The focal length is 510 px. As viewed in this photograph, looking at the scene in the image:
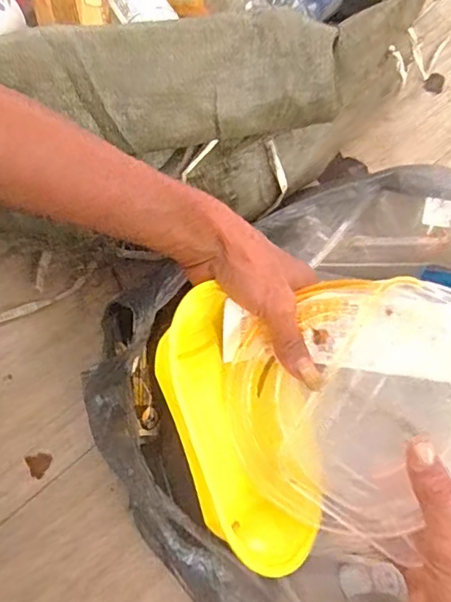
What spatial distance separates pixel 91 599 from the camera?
537 mm

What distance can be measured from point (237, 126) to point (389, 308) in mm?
216

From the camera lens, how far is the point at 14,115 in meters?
0.282

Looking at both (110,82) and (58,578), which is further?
(58,578)

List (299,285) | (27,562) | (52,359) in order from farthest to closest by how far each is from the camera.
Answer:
(52,359), (27,562), (299,285)

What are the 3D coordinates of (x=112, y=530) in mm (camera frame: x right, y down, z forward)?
(-129, 255, 562)

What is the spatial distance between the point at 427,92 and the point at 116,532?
796 millimetres

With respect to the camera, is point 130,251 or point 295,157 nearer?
point 295,157

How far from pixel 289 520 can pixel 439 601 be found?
10.0 centimetres

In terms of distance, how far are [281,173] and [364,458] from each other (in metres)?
0.321

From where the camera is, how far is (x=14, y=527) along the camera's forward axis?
54.7 cm

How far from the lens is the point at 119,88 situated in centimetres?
39.9

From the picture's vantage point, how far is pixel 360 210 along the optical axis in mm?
582

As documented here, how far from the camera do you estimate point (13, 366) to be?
0.603 meters

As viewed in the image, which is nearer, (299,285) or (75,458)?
(299,285)

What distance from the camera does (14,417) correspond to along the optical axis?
585 millimetres

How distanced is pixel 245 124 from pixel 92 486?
0.421 m

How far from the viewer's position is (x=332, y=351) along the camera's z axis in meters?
0.393

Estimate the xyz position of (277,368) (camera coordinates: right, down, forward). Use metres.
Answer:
(0.035, 0.050, 0.392)

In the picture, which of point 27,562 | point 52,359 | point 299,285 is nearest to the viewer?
point 299,285

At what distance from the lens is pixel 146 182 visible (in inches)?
12.88

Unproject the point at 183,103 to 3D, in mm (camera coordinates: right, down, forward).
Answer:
(-39, -170, 433)
